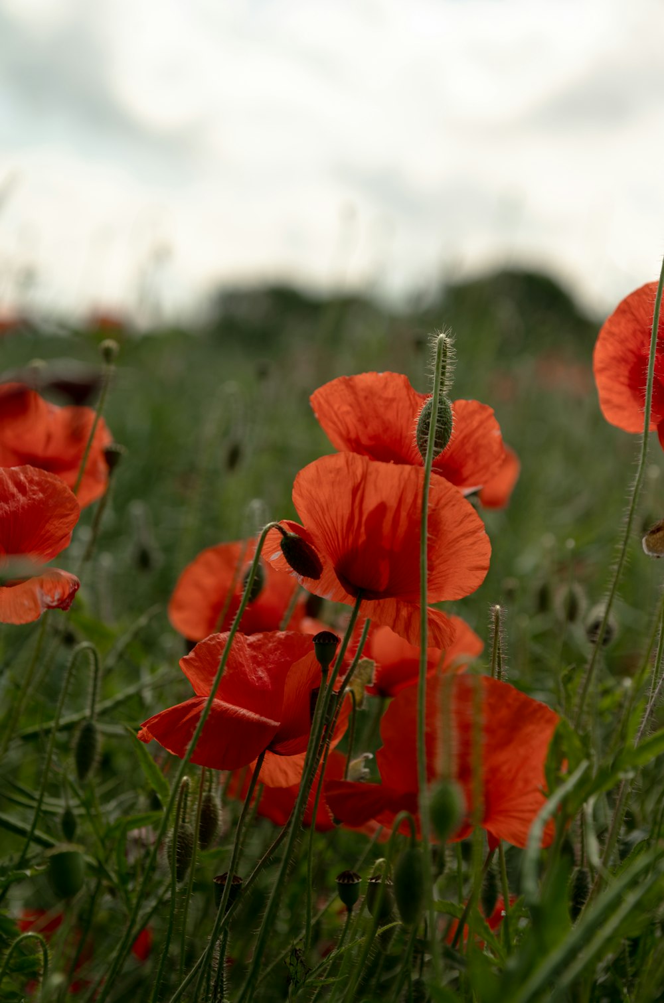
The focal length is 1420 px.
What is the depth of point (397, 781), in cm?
43.7
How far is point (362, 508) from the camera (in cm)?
45.7
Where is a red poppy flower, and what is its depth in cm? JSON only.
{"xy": [500, 757], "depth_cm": 42.9}
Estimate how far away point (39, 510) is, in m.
0.475
